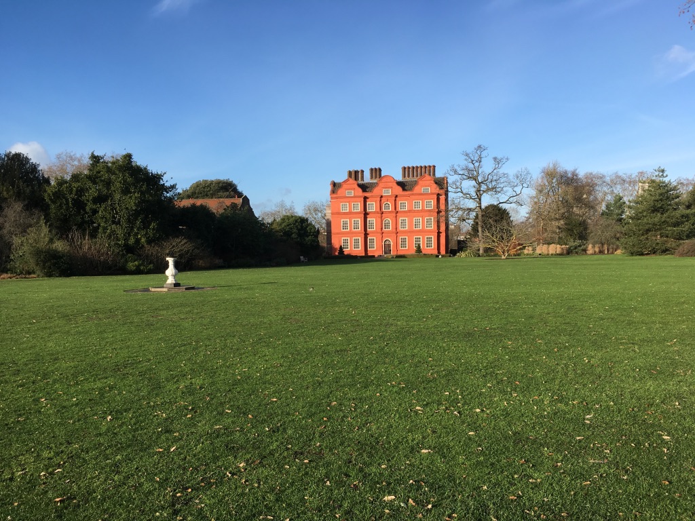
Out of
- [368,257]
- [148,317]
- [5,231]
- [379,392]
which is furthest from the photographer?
[368,257]

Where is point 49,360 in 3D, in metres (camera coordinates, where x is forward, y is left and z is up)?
(6.45, 4.40, -1.48)

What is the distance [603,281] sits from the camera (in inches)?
704

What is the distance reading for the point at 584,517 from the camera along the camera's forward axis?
2629 mm

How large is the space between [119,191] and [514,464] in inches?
1364

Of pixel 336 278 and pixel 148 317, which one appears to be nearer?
pixel 148 317

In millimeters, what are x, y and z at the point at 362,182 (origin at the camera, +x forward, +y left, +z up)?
(69062, -2416, 12402)

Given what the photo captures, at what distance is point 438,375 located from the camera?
5398mm

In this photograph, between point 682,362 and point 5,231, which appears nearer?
point 682,362

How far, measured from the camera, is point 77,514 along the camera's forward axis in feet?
9.00

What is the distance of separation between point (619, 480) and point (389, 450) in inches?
63.2

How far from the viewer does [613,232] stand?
59.7m

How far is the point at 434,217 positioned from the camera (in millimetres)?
62281

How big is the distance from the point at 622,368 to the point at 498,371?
1.58m

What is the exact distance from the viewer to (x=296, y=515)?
2.70 meters

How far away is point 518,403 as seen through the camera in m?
4.41

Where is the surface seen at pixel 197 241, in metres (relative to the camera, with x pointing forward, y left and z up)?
(35.66, 12.28, 1.52)

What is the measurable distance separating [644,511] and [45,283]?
25859 mm

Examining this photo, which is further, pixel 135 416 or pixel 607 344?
pixel 607 344

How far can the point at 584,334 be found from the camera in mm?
7633

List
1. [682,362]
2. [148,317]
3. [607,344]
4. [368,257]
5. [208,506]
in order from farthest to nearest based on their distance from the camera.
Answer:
[368,257]
[148,317]
[607,344]
[682,362]
[208,506]

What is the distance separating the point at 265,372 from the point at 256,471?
2.49 metres

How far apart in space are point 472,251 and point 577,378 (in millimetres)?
51911
